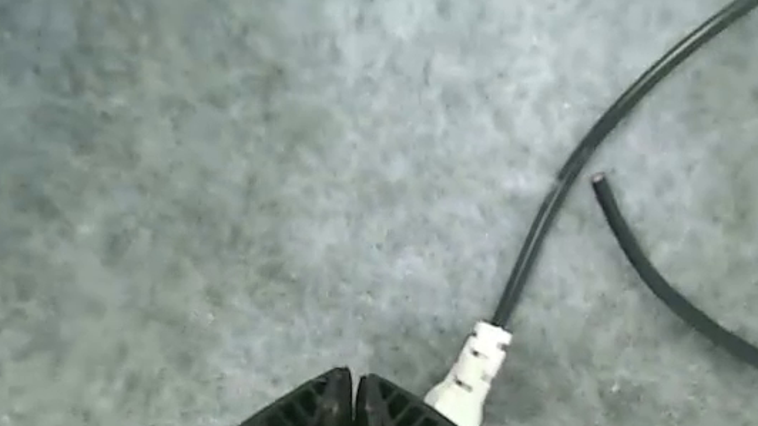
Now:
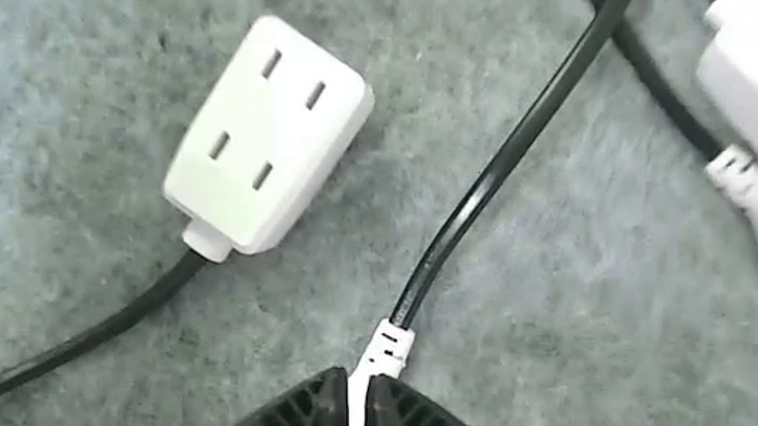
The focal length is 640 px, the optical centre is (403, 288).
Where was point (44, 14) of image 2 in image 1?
out of view
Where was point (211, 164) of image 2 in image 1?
out of view
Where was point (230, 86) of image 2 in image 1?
out of view
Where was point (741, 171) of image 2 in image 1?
out of view
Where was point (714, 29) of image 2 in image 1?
out of view
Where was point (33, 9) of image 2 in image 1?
out of view
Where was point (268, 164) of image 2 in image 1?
out of view
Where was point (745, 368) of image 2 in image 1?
out of view
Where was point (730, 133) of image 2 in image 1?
out of view
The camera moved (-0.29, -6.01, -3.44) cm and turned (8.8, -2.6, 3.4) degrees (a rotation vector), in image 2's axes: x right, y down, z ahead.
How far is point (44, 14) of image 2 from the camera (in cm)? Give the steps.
Match in image 1: out of view, so can't triangulate
Estimated depth: about 16.7 cm
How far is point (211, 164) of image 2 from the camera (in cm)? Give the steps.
Match in image 1: out of view, so can't triangulate
Estimated depth: about 14.9 cm
